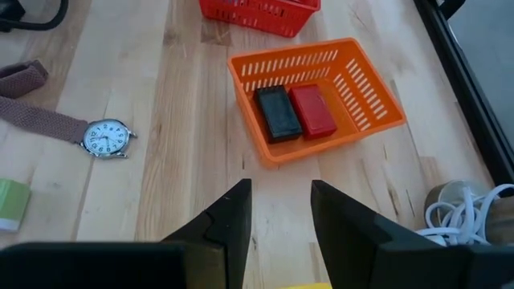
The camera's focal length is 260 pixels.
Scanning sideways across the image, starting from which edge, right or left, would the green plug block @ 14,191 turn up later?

right

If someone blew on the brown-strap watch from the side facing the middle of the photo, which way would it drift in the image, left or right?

left

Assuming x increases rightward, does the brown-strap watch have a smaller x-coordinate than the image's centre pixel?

yes

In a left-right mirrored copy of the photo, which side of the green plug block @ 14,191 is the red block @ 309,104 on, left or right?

left

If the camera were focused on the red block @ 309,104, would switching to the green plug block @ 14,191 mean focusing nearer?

yes

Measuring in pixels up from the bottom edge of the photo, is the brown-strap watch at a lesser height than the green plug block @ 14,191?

no

